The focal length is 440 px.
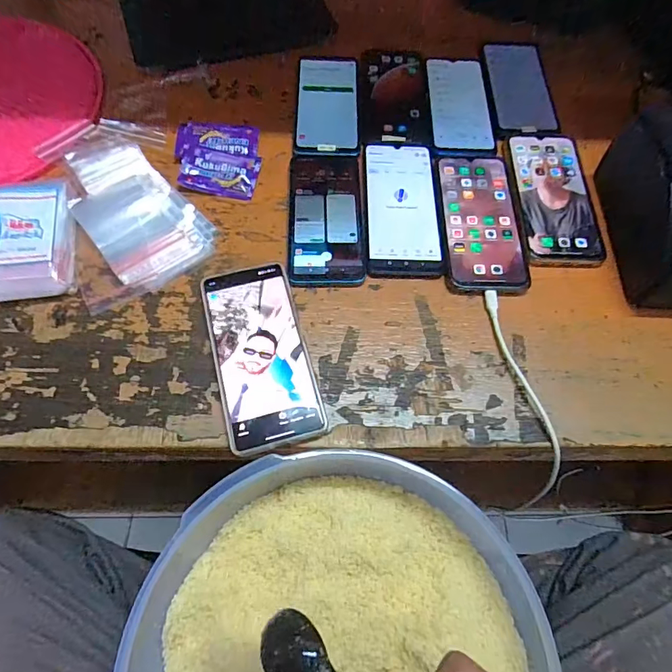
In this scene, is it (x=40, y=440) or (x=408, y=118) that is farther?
(x=408, y=118)

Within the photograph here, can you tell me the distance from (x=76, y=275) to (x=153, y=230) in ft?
0.268

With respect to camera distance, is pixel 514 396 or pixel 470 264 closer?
pixel 514 396

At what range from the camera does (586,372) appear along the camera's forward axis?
39.1 centimetres

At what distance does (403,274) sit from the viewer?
1.393 ft

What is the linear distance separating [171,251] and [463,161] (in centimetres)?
32.4

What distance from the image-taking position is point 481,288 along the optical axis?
42.4cm

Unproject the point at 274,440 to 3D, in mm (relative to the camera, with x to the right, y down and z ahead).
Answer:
(-49, 83, 349)

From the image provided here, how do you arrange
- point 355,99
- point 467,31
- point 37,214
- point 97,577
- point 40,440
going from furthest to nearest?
1. point 467,31
2. point 355,99
3. point 97,577
4. point 37,214
5. point 40,440

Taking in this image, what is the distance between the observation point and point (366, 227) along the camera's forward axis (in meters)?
0.442

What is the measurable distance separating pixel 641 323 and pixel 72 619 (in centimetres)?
59.6

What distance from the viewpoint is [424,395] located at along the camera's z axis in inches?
14.91

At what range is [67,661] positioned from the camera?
1.268 ft

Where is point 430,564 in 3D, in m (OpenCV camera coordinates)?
(0.077, 0.187, 0.358)

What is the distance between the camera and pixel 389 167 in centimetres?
47.6

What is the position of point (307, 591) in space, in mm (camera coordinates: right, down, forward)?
(-22, 200, 344)

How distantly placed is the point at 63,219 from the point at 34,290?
0.074 m

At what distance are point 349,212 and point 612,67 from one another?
43.6cm

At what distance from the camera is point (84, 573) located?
0.449 meters

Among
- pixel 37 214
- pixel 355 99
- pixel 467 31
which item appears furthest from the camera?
pixel 467 31

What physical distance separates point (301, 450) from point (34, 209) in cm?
33.2

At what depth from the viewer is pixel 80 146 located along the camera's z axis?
0.455 meters

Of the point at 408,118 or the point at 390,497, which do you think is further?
the point at 408,118
